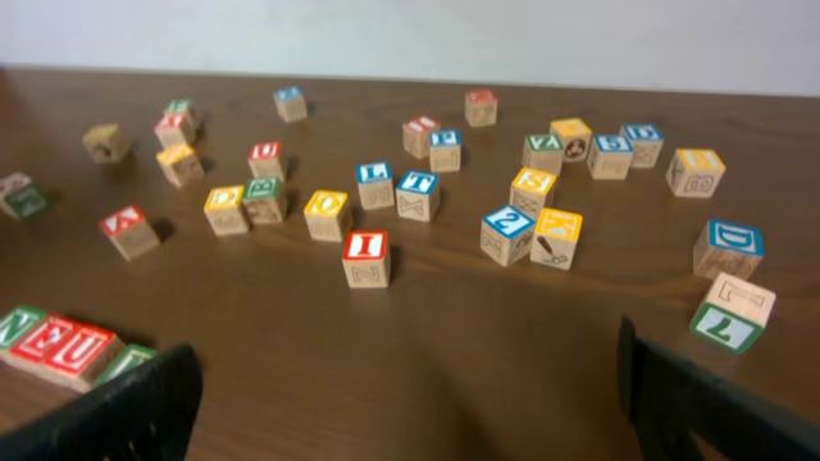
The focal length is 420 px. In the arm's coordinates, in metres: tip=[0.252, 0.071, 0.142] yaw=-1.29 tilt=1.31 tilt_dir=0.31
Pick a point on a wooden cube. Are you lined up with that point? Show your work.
Wooden cube: pixel (730, 319)
Where the gripper would land if lowered vertically: below the picture
Error right in the picture ≈ 0.179 m
Error up in the picture ≈ 0.104 m
Picture right, in the arm's axes = (cos(yaw), sin(yaw)) = (cos(-1.29), sin(-1.29)) = (0.277, -0.961)
Picture up, in the arm's axes = (-sin(yaw), cos(yaw)) = (0.961, 0.277)
Move = error right × picture right + error up × picture up = 0.179 × (0.277, -0.961) + 0.104 × (0.961, 0.277) = (0.150, -0.143) m
Target = tip + move = (0.252, 0.071) + (0.150, -0.143) = (0.402, -0.072) m
Distance to move = √(0.150² + (-0.143)²) = 0.207 m
Lined up (within 0.02 m)? 0.207 ≥ 0.02, so no
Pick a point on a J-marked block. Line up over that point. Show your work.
J-marked block: pixel (696, 170)
Where the gripper would land if lowered vertically: below the picture
Error right in the picture ≈ 0.233 m
Error up in the picture ≈ 0.252 m
Picture right, in the arm's axes = (cos(yaw), sin(yaw)) = (cos(-1.29), sin(-1.29)) = (0.277, -0.961)
Picture up, in the arm's axes = (-sin(yaw), cos(yaw)) = (0.961, 0.277)
Move = error right × picture right + error up × picture up = 0.233 × (0.277, -0.961) + 0.252 × (0.961, 0.277) = (0.307, -0.154) m
Target = tip + move = (0.252, 0.071) + (0.307, -0.154) = (0.559, -0.083) m
Distance to move = √(0.307² + (-0.154)²) = 0.343 m
Lined up before the move (within 0.02 m)? 0.343 ≥ 0.02, so no
